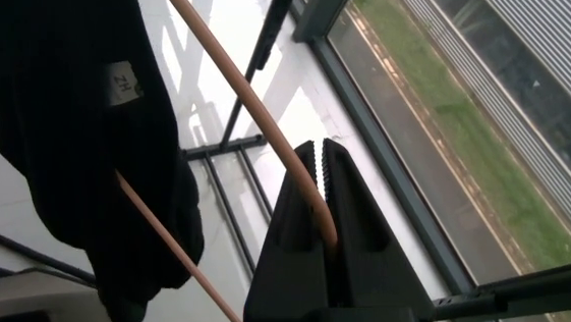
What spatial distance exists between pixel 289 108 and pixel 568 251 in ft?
3.799

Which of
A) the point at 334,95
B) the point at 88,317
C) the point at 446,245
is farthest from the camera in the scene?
the point at 334,95

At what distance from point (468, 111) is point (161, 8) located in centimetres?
142.8

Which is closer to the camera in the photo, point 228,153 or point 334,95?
point 228,153

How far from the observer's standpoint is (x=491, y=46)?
111.1 centimetres

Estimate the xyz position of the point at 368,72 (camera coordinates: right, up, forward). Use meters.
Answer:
(0.412, 0.433, 1.612)

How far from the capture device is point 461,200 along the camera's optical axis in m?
1.326

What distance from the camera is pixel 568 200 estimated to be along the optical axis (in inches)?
39.91

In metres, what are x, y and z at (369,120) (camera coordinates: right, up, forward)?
(0.416, 0.198, 1.613)

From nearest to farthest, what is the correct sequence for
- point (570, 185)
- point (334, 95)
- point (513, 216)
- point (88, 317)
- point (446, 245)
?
point (88, 317) < point (570, 185) < point (513, 216) < point (446, 245) < point (334, 95)

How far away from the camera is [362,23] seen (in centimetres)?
158.2

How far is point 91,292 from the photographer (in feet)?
2.346

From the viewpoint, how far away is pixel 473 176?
4.136 ft

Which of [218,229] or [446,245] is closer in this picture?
[218,229]

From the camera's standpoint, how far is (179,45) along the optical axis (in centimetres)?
148.7

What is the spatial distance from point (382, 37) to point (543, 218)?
0.963m

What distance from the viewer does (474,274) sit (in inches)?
52.72

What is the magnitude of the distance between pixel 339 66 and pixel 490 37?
2.490ft

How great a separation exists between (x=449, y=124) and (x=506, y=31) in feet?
1.245

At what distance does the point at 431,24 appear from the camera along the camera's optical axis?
1288mm

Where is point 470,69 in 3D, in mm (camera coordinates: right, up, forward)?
(681, 335, 1190)

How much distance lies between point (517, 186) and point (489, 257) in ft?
1.049
